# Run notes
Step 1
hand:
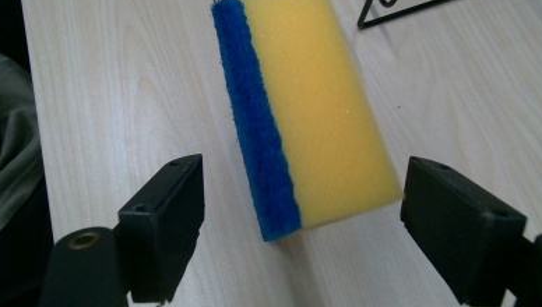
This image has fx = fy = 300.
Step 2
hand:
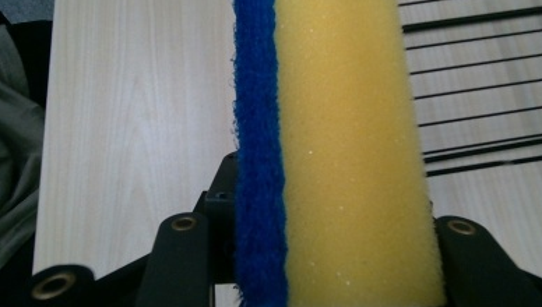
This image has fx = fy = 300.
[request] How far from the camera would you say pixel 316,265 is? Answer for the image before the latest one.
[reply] 171 mm.
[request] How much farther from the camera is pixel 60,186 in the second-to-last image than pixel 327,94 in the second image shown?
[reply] 114 mm.
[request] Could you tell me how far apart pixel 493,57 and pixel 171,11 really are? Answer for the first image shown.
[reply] 230 mm.
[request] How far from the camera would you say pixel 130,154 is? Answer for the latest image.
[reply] 221 mm.
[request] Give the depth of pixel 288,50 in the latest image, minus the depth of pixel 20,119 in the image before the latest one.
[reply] -220 mm.
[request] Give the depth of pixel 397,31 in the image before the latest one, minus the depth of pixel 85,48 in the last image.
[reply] -32 mm.
